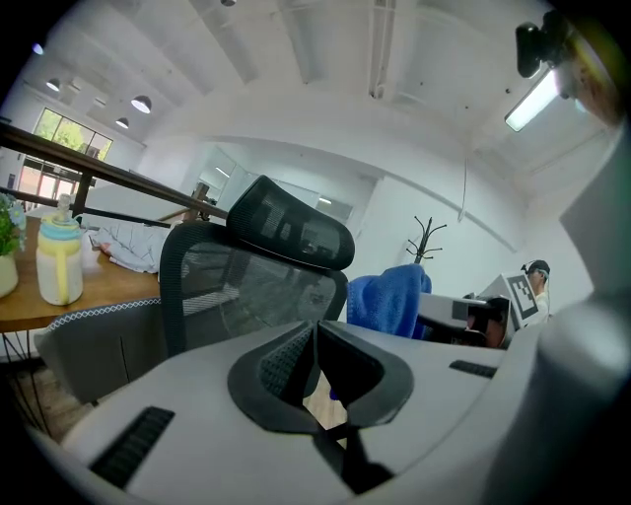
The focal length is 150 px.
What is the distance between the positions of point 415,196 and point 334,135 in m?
1.231

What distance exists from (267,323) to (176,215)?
9.268ft

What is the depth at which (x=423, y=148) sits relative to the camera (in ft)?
4.597

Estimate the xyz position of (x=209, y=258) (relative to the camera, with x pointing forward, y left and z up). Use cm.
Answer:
(24.8, 19.7, -1.8)

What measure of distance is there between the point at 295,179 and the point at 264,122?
1864 mm

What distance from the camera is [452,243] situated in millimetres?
1344

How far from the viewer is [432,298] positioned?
0.435 feet

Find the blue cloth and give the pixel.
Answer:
(389, 302)

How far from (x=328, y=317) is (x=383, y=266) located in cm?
119.8

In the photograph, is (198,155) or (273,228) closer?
(273,228)

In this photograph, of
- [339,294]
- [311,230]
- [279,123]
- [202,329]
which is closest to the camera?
[202,329]

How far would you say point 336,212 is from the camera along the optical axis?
3.669 m

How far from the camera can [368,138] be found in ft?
5.013

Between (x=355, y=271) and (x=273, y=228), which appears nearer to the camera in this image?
(x=273, y=228)

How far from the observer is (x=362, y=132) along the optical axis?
1.542 m

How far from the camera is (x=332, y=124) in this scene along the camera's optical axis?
1.611 meters

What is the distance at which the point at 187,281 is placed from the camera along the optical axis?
21.9cm

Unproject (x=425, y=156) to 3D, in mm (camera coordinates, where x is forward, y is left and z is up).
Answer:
(1398, -1363, 1144)
